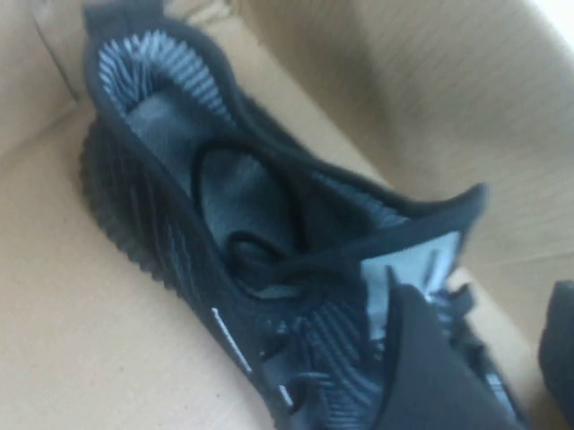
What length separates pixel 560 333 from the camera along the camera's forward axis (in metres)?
0.114

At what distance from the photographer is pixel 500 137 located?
173 millimetres

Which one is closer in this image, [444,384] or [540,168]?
[444,384]

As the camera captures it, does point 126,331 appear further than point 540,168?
Yes

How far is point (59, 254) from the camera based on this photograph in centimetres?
22.6

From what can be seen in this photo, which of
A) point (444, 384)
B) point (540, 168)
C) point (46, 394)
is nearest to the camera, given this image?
point (444, 384)

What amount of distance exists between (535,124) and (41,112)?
7.33 inches

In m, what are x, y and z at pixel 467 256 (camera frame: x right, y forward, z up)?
(0.083, 0.239, -0.016)

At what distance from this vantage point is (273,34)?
9.56 inches

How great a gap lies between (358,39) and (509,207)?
3.20 inches

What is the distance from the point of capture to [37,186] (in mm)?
229

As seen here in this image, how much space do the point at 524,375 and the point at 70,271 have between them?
20.6cm

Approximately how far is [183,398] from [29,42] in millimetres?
147

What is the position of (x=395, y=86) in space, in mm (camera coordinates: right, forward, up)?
(43, 199, 49)

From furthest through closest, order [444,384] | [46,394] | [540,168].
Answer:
[46,394], [540,168], [444,384]

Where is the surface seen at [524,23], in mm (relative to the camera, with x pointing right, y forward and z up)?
(63, 140, 51)

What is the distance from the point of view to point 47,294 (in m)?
0.223

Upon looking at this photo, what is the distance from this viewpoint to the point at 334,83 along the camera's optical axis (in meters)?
0.230

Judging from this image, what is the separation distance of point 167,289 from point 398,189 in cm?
11.2

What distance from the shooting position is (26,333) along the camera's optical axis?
21.9 cm

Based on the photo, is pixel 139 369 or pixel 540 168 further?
pixel 139 369

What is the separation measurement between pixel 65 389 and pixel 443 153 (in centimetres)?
17.4

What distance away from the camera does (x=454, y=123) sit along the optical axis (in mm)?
186
